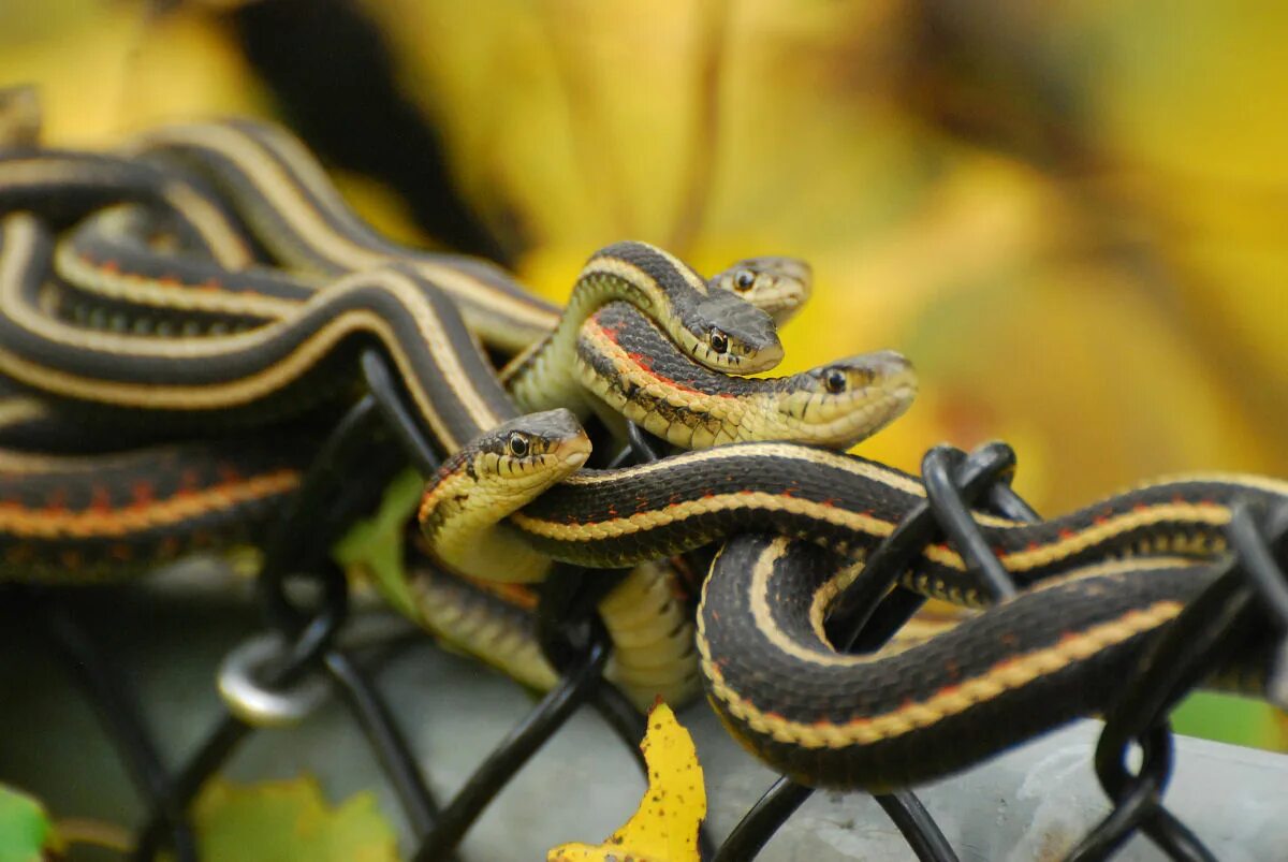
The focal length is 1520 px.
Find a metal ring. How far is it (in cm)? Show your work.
Pixel: (260, 696)
Opposite edges: (223, 661), (311, 712)
Span in pixels = √((311 − 223)² + (712 − 661)²) = 102 px
Actual span ≈ 1.8 cm
Distance = focal length × actual span ÷ span in pixels = 1520 × 1.8 ÷ 102 = 26.8 cm
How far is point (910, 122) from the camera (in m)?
0.335
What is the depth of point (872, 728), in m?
0.172
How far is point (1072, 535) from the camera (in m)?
0.182
